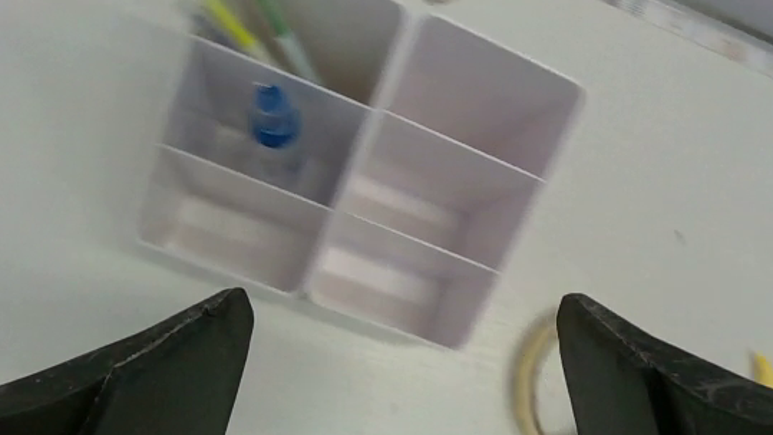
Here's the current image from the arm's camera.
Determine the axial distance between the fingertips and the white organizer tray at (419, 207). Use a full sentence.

Measured along the approach axis, the fingertips are short of the white organizer tray at (419, 207) by 18.4 centimeters.

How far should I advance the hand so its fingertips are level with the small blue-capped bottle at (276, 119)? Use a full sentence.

Measured along the approach axis, the fingertips are short of the small blue-capped bottle at (276, 119) by 12.5 centimeters.

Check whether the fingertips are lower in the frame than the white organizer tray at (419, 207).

Yes.

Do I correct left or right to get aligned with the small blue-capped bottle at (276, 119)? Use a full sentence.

With respect to the fingers, the small blue-capped bottle at (276, 119) is located on the left.

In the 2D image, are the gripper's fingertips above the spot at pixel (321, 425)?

Yes.

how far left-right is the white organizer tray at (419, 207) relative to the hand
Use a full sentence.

The arm's lateral step to align the jaws with the white organizer tray at (419, 207) is 0.2 centimeters right.

